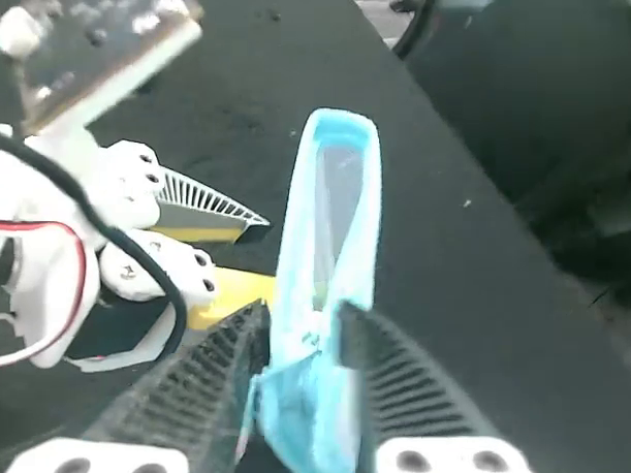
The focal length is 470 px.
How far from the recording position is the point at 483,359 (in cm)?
38.3

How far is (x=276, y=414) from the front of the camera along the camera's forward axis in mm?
134

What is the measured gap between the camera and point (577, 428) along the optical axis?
0.381m

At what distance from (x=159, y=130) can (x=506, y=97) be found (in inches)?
20.19

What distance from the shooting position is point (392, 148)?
46.8 centimetres

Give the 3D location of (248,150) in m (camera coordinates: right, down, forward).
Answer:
(-0.059, -0.075, 0.407)

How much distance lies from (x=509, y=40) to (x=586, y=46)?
0.105m

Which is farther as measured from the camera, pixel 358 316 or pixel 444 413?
pixel 358 316

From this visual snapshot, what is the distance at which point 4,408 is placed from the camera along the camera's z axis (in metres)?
0.263

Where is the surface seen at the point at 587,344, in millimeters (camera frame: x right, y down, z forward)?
(243, 97, 426)

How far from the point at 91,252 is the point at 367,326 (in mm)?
75

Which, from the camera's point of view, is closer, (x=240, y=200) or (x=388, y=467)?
(x=388, y=467)

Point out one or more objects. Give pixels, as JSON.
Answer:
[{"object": "pouch", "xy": [330, 196]}]

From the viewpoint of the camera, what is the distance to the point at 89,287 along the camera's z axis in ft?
0.408

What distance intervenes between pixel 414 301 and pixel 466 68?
47.4 cm

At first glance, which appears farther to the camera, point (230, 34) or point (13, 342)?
point (230, 34)

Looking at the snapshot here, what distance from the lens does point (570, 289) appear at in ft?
1.481

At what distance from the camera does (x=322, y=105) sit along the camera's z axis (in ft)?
1.521
